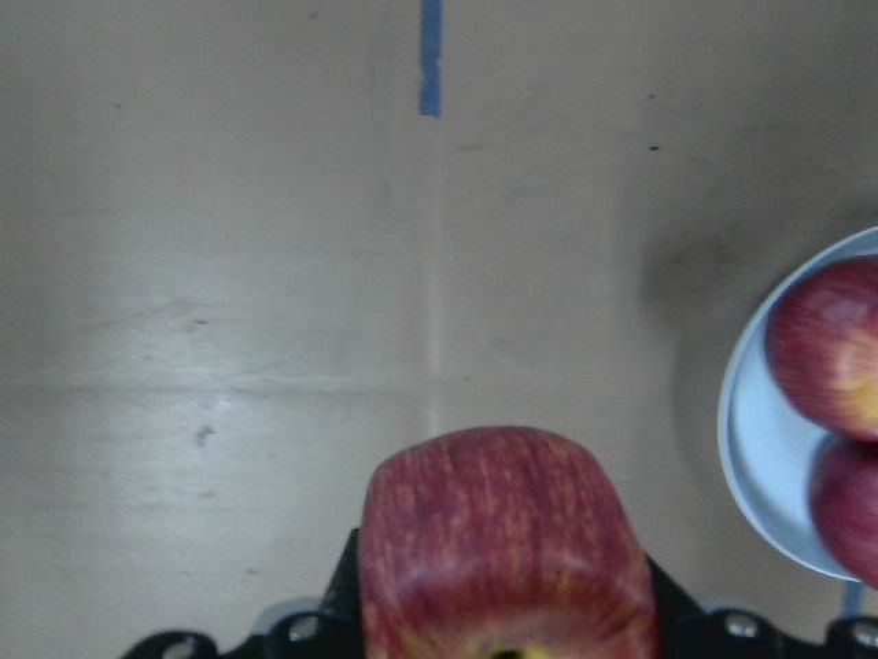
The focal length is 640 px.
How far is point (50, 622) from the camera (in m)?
0.360
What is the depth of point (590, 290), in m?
0.316
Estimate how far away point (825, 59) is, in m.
0.293
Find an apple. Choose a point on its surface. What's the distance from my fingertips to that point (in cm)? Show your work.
Where the fingertips would meet: at (489, 561), depth ~ 16.0 cm
Apple: at (498, 552), depth ~ 10.8 cm
Forward = object depth - fingertip depth = 10.8 - 16.0 = -5.2 cm
Right of the fingertips ~ -0.2 cm
Down from the fingertips ~ -2.0 cm
Distance = sqrt(forward**2 + right**2 + down**2) = sqrt((-5.2)**2 + (-0.2)**2 + (-2.0)**2) = 5.6 cm
